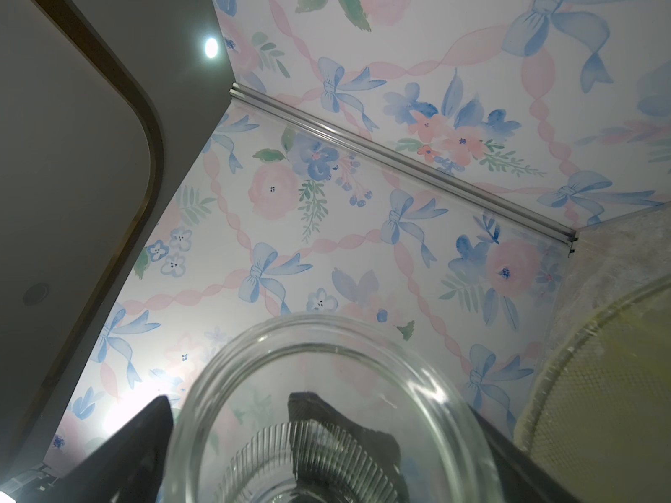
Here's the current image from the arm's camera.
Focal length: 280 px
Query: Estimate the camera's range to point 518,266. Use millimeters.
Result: Around 752 millimeters.
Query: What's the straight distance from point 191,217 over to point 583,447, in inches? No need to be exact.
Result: It comes to 29 inches.
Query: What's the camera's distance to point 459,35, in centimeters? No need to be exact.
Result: Point 459,35 sits about 45 centimeters away.
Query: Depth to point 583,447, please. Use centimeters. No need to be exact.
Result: Approximately 24 centimeters.
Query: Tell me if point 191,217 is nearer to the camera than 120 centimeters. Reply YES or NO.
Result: YES
